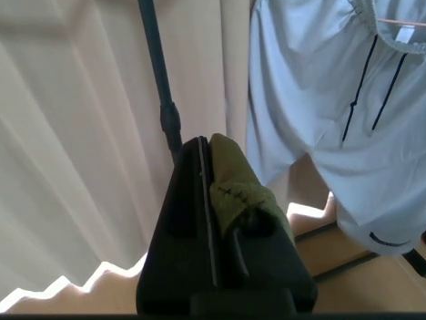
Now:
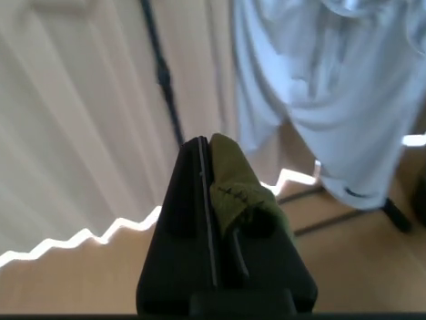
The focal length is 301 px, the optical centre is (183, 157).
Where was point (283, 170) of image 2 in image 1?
[291, 204]
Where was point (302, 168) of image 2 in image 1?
[312, 202]
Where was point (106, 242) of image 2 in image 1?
[88, 290]
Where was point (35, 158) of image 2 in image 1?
[1, 207]
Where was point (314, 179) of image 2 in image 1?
[324, 212]
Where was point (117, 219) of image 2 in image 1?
[103, 263]
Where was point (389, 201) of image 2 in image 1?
hidden
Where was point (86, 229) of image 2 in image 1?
[63, 277]
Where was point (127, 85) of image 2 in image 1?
[118, 120]
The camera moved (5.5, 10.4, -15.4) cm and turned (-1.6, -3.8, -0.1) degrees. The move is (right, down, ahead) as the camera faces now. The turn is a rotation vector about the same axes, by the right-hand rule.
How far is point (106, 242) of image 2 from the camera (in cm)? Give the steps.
Same point in image 1: (88, 290)
Lens distortion: small
With the camera's turn undone = (88, 290) rotated by (1.6, 3.8, 0.1) degrees = (110, 278)
Shift in y = 278 − 242 = 36 px
Pixels from centre = 278 − 157 = 121 px
Depth = (focal length × move down − pixels from centre × move ahead) / shift = (301 × 10.4 − 121 × (-15.4)) / 36 = (3130.4 − (-1863.4)) / 36 = 4993.8 / 36 = 138.7 cm
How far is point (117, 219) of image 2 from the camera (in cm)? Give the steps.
Same point in image 1: (103, 263)
Lens distortion: small
With the camera's turn undone = (103, 263) rotated by (1.6, 3.8, 0.1) degrees = (124, 252)
Shift in y = 252 − 219 = 33 px
Pixels from centre = 252 − 157 = 95 px
Depth = (focal length × move down − pixels from centre × move ahead) / shift = (301 × 10.4 − 95 × (-15.4)) / 33 = (3130.4 − (-1463)) / 33 = 4593.4 / 33 = 139.2 cm
